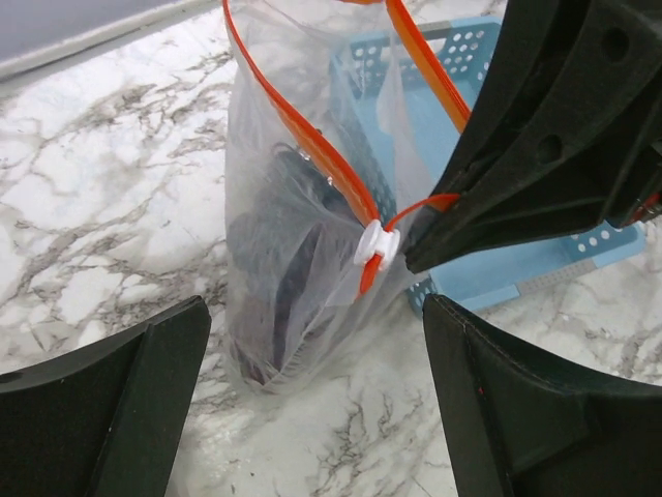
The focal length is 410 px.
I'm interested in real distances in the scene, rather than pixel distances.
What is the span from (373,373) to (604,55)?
311mm

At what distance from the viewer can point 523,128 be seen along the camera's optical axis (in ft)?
0.45

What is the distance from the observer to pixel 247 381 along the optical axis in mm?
343

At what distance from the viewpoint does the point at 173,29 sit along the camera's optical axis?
49.3 cm

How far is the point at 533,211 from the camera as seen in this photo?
0.501ft

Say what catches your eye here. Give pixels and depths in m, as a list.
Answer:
- white slider (373, 246): 0.150 m

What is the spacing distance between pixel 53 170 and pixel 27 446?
16.88 inches

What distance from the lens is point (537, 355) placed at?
8.8cm

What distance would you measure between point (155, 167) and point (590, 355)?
47.8cm

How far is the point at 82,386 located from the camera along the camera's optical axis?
73 mm

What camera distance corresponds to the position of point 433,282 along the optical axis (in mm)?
342

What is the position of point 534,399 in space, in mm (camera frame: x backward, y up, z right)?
(-69, -25, 34)

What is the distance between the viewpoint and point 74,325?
348 mm

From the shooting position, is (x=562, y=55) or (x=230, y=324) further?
(x=230, y=324)

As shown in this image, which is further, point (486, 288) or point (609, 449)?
point (486, 288)

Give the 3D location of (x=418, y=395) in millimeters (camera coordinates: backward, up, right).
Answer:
(-363, -126, 75)

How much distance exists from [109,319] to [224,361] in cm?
10.9

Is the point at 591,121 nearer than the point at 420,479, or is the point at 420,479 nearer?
the point at 591,121
